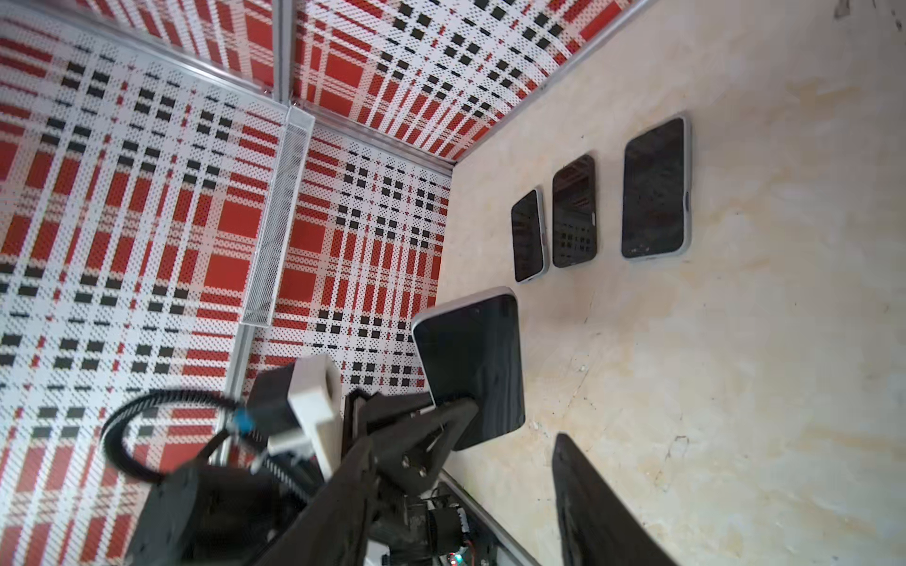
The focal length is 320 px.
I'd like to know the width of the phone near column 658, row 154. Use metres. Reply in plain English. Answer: The phone near column 658, row 154: about 0.072 m.
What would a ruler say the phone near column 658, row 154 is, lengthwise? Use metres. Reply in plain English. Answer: Maybe 0.148 m.
